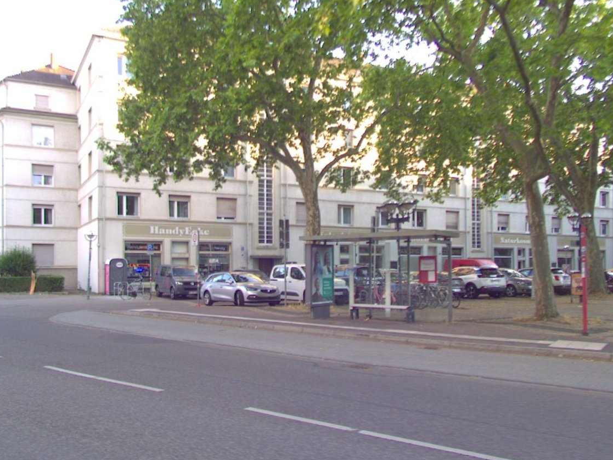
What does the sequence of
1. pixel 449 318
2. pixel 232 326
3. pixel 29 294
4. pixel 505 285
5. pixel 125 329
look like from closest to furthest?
pixel 125 329 → pixel 232 326 → pixel 449 318 → pixel 505 285 → pixel 29 294

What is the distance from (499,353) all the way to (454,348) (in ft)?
3.17

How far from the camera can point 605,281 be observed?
1150 inches

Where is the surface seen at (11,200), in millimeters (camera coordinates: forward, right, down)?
(39521, -22264, -2222)

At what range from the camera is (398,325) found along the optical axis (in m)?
14.9

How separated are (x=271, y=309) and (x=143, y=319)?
4804mm

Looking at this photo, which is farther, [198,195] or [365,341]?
[198,195]

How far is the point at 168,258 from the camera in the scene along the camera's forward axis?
36.4 metres

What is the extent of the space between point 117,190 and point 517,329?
27.8 metres

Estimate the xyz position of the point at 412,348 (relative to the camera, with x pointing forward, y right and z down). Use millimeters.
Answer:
(12146, 2302, 2522)

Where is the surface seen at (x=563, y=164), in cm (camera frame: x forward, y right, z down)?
(3290, 1438, -351)

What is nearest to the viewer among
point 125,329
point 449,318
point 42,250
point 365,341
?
point 365,341

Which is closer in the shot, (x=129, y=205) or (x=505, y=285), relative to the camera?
(x=505, y=285)

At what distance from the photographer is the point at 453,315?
58.9 ft

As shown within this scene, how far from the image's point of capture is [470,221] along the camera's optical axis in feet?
169

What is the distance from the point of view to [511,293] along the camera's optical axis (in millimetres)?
29593

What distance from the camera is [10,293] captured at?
107 ft

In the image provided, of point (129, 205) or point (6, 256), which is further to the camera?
point (129, 205)

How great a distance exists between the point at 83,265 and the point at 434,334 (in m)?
32.6

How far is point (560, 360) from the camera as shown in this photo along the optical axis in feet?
34.3

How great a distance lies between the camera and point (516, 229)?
179ft

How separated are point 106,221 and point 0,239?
458 inches

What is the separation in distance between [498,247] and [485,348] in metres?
43.6
